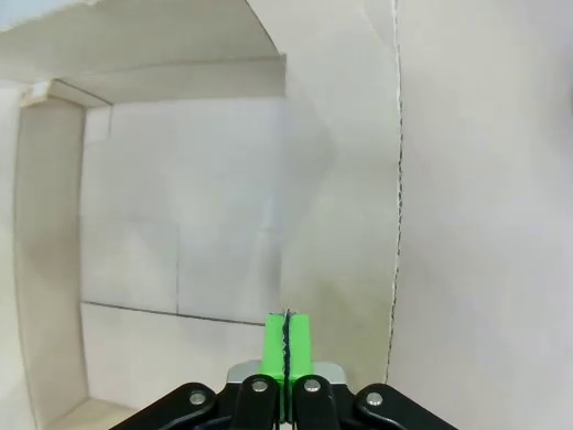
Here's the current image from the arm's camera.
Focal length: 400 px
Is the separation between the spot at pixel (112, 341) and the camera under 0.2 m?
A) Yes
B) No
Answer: B
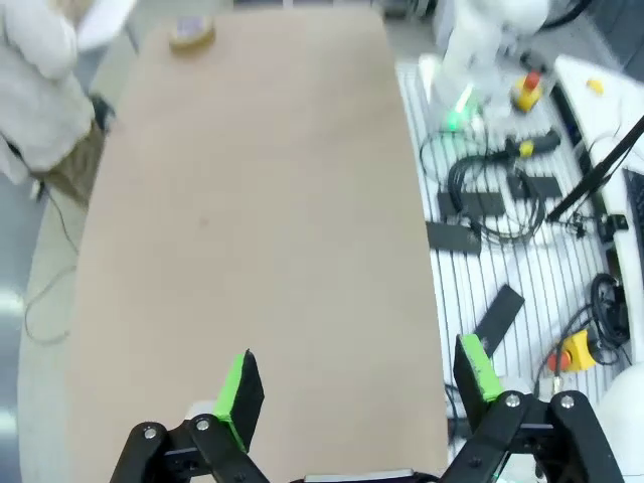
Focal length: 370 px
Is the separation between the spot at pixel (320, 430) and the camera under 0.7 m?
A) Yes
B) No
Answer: A
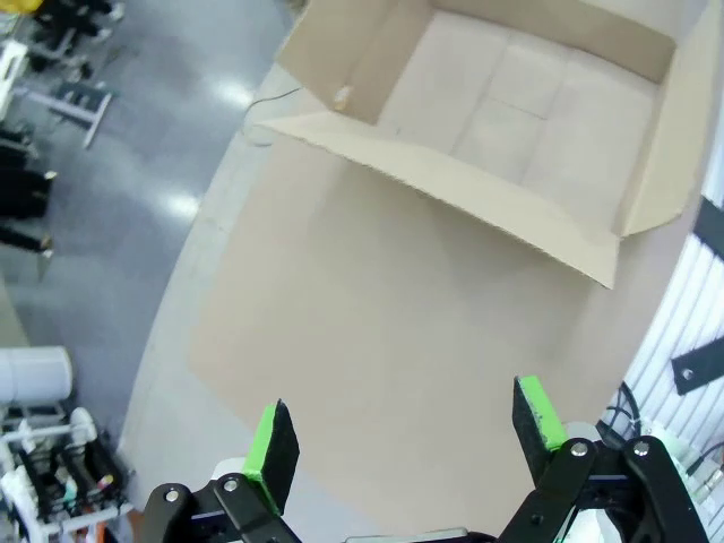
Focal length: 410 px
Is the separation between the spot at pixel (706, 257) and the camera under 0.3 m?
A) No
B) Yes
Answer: A
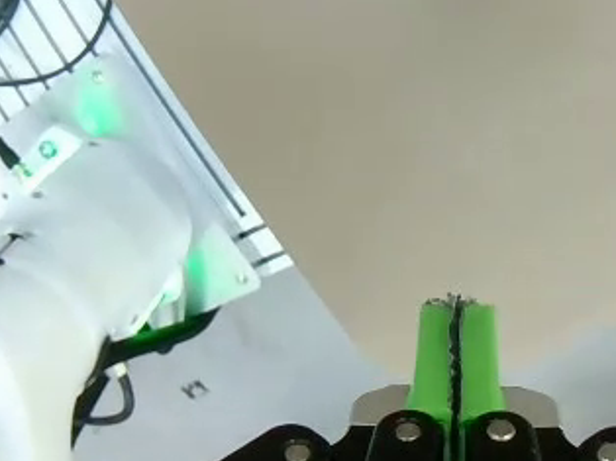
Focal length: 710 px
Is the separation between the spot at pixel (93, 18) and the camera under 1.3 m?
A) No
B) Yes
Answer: B
